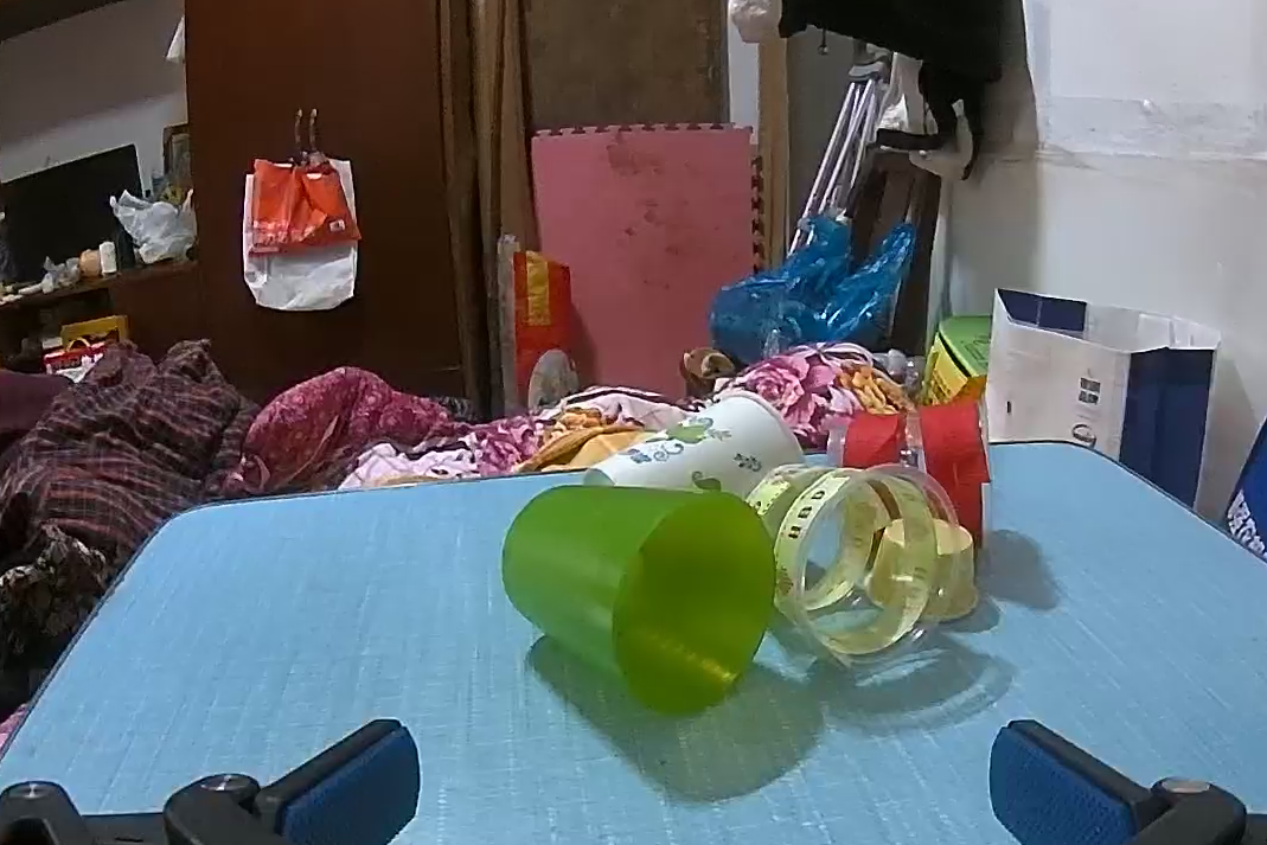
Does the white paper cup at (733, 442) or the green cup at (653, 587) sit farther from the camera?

The white paper cup, I'd say.

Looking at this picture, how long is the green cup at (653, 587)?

It's 9.5cm long.

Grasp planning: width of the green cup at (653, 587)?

Somewhere near 6.5cm.

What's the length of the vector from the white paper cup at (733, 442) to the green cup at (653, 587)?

About 12.1cm.

